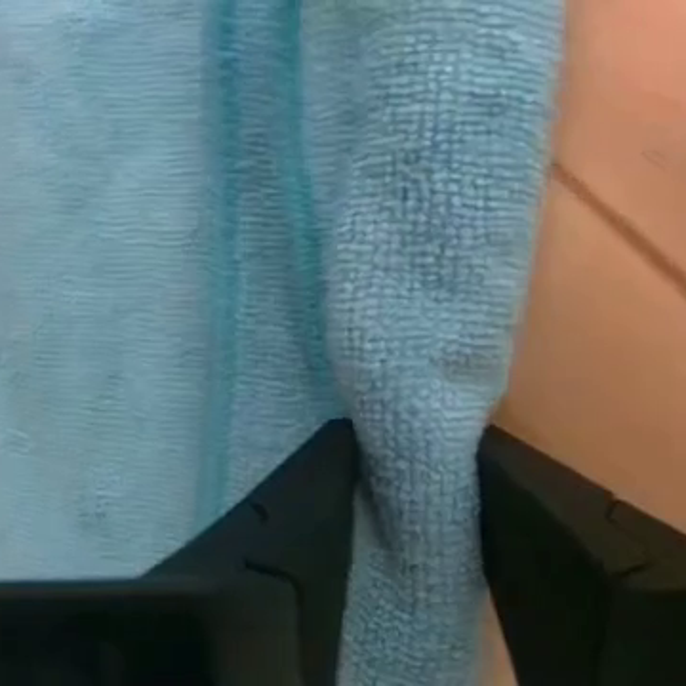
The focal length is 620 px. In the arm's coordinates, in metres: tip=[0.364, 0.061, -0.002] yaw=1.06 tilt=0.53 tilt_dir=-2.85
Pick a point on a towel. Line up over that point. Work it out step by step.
Towel: at (425, 382)
Spot straight below the gripper: (427, 450)
Offset right in the image ≈ 0.003 m
Offset up in the image ≈ 0.013 m
Image right, in the arm's axes = (cos(yaw), sin(yaw)) = (cos(1.06), sin(1.06)) = (0.489, 0.872)
Image up, in the arm's axes = (-sin(yaw), cos(yaw)) = (-0.872, 0.489)
Move = offset right * image right + offset up * image up = 0.003 * (0.489, 0.872) + 0.013 * (-0.872, 0.489) = (-0.010, 0.009) m
Target = tip + move = (0.364, 0.061) + (-0.010, 0.009) = (0.354, 0.070) m
Length of the move = sqrt((-0.010)^2 + 0.009^2) = 0.013 m
Lined up already (within 0.02 m)? 0.013 < 0.02, so yes
